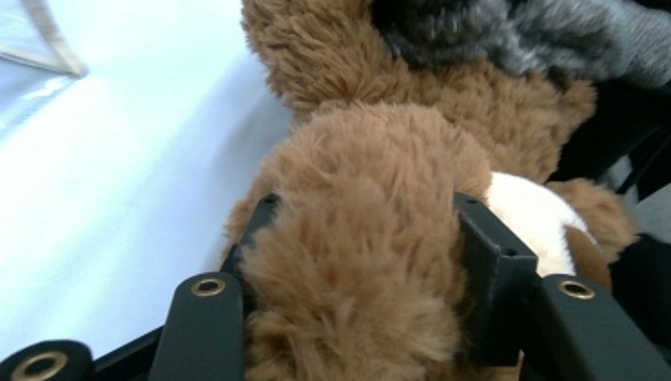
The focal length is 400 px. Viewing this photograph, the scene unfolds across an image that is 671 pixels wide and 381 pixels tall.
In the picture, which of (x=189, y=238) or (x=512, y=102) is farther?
(x=189, y=238)

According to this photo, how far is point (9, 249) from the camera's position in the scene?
6.85 inches

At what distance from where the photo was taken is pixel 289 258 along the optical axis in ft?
0.249

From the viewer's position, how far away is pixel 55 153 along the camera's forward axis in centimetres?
21.0

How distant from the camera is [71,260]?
0.176m

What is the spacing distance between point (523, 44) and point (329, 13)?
0.260 ft

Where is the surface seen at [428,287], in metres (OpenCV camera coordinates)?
(0.019, 0.019, 0.079)

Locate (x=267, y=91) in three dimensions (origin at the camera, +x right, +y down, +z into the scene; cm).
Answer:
(-4.8, -6.9, 27.7)

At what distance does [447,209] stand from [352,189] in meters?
0.022

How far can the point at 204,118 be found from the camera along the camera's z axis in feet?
0.812

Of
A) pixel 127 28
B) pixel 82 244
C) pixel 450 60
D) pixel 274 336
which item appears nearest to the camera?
pixel 274 336

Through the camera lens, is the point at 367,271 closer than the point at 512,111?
Yes

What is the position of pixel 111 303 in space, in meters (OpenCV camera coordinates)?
(-0.097, 0.049, 0.169)

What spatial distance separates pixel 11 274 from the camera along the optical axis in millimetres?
168

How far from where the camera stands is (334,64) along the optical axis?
0.478 feet

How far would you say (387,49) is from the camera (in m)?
0.150

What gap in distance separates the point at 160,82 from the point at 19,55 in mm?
83

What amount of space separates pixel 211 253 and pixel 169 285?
0.024 m

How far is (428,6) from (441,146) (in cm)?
6.9

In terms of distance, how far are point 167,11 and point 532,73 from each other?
28.0 cm

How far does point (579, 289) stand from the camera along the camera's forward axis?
70 millimetres

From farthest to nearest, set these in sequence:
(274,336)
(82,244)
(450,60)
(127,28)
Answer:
1. (127,28)
2. (82,244)
3. (450,60)
4. (274,336)

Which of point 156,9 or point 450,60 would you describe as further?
point 156,9
